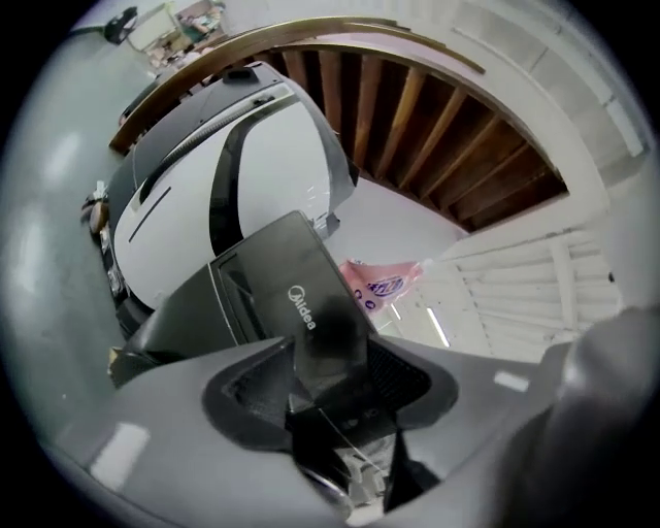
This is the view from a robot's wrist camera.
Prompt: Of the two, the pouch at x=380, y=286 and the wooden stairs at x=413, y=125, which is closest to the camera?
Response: The pouch is in front.

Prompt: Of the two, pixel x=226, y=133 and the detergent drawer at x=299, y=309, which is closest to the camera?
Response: The detergent drawer at x=299, y=309 is in front.

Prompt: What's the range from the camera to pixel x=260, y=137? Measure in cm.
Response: Somewhere near 30.7 cm.

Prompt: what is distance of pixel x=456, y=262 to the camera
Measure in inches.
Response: 81.2 in or so.

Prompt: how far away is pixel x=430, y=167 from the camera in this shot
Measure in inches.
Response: Roughly 44.1 in.

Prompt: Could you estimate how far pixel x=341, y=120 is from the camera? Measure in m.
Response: 1.075 m.

